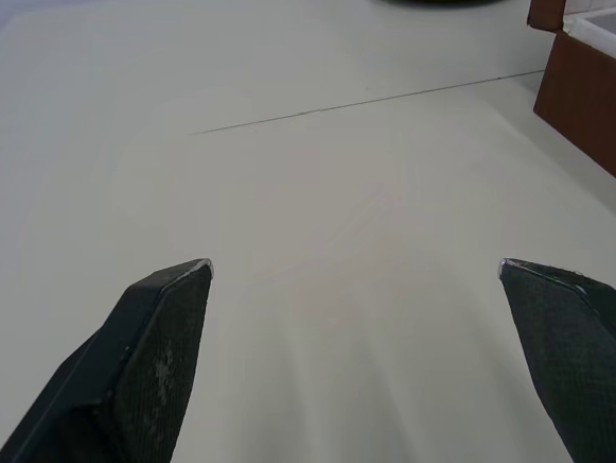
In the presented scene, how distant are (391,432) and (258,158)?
0.174 m

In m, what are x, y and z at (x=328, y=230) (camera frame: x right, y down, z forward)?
(0.010, 0.000, 0.204)

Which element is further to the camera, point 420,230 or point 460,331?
point 420,230

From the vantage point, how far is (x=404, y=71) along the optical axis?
0.323 meters

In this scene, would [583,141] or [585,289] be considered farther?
[583,141]

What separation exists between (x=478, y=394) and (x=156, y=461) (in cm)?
11.1

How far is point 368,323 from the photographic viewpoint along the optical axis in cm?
16.4

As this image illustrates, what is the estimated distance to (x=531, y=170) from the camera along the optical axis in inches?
8.90

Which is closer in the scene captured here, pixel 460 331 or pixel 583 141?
pixel 460 331

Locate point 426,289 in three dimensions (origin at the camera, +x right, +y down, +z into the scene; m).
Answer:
(0.050, 0.024, 0.173)

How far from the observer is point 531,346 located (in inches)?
3.36

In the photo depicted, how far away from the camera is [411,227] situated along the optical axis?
0.200 metres

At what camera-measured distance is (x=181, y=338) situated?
80 millimetres

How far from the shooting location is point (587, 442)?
0.068m

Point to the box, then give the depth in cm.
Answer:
(601, 105), 21.6 cm

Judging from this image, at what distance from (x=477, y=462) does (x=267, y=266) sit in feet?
0.365

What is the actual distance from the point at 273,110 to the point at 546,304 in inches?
9.82

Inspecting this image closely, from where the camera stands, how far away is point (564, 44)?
0.233 meters
